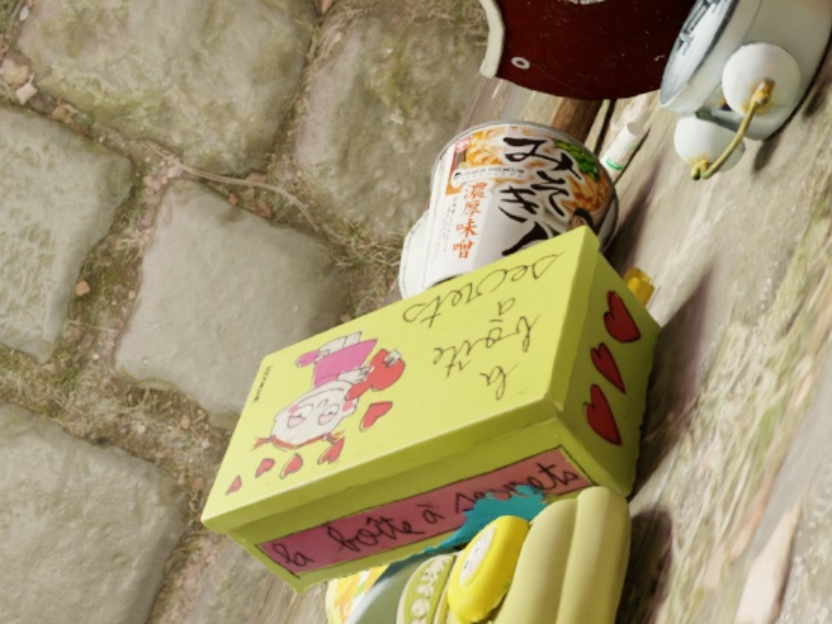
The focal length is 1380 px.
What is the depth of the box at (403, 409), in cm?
69.5
